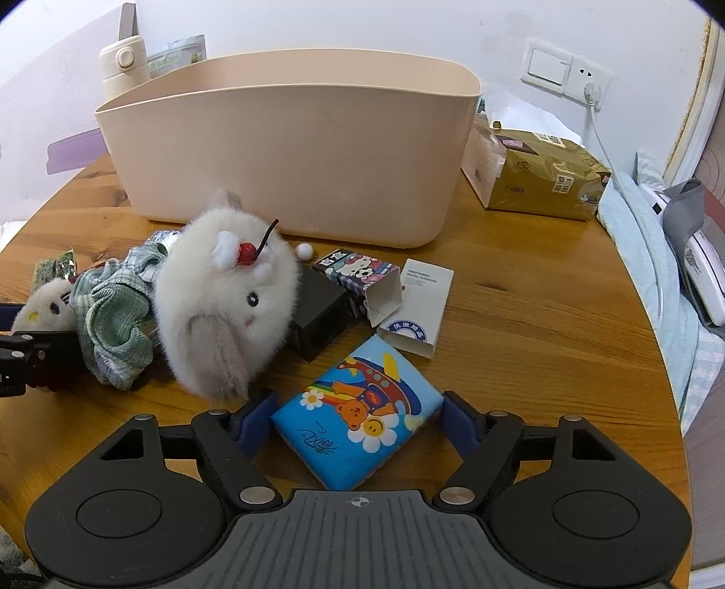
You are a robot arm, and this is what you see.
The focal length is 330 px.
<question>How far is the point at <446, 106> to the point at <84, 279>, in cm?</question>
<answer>I'd say 22.6 cm.</answer>
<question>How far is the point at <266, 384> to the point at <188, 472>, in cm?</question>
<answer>I'd say 6.3 cm.</answer>
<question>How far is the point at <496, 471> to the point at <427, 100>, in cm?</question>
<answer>I'd say 15.9 cm.</answer>
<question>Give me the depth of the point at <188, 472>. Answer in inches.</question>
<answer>That's 4.9 in.</answer>
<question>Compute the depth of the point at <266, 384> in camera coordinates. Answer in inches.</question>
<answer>Its depth is about 6.8 in.</answer>
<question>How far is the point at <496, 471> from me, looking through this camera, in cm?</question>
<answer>Maybe 6.5 cm.</answer>
